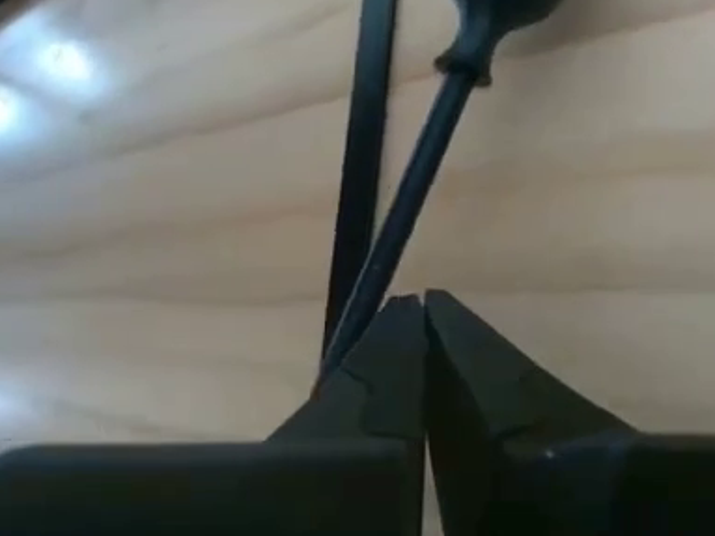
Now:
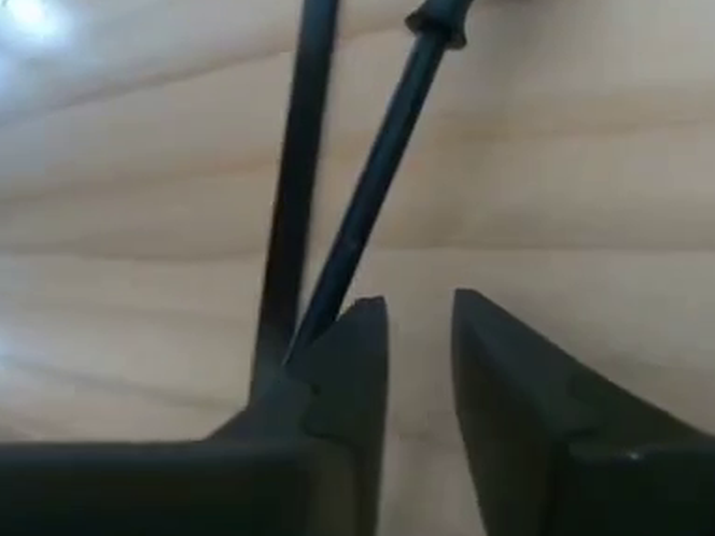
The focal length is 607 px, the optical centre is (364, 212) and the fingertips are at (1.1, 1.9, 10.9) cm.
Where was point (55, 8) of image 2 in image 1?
[106, 62]
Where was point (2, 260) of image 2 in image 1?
[55, 306]
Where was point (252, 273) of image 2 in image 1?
[312, 320]
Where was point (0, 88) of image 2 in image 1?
[53, 140]
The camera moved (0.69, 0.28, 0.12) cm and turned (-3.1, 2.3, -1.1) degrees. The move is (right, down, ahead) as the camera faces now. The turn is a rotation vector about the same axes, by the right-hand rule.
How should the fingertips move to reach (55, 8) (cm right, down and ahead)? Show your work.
Match in image 1: (106, 62)
Lens distortion: small
Without the rotation = (106, 62) rotated by (3.1, -2.3, 1.1) degrees = (76, 18)
Parallax in x = 76 - 55 = 21 px
Pixels from centre = 76 - 364 = -288 px
Depth = (focal length * move right - pixels from centre * move ahead) / parallax = (607 * 0.69 - (-288) * 0.12) / 21 = (418.83 - (-34.56)) / 21 = 453.39 / 21 = 21.6 cm
Right of the camera = (x - centre x) * depth / focal length = (55 - 364) * 21.6 / 607 = -11.0 cm
Down from the camera = (y - centre y) * depth / focal length = (8 - 212) * 21.6 / 607 = -7.3 cm
From the fingertips = (right, down, depth) - fingertips = (-11.0, -7.3, 21.6) - (1.1, 1.9, 10.9) = (-12.1, -9.2, 10.7) cm
Would closing now pinch that exact spot? no
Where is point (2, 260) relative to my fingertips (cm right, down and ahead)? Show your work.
Match in image 1: (55, 306)
Lens distortion: small
Without the rotation = (55, 306) rotated by (3.1, -2.3, 1.1) degrees = (24, 268)
Parallax in x = 24 - 2 = 22 px
Pixels from centre = 24 - 364 = -340 px
Depth = (focal length * move right - pixels from centre * move ahead) / parallax = (607 * 0.69 - (-340) * 0.12) / 22 = (418.83 - (-40.8)) / 22 = 459.63 / 22 = 20.9 cm
Right of the camera = (x - centre x) * depth / focal length = (2 - 364) * 20.9 / 607 = -12.5 cm
Down from the camera = (y - centre y) * depth / focal length = (260 - 212) * 20.9 / 607 = 1.7 cm
From the fingertips = (right, down, depth) - fingertips = (-12.5, 1.7, 20.9) - (1.1, 1.9, 10.9) = (-13.6, -0.2, 10.0) cm
Would closing now pinch that exact spot? no
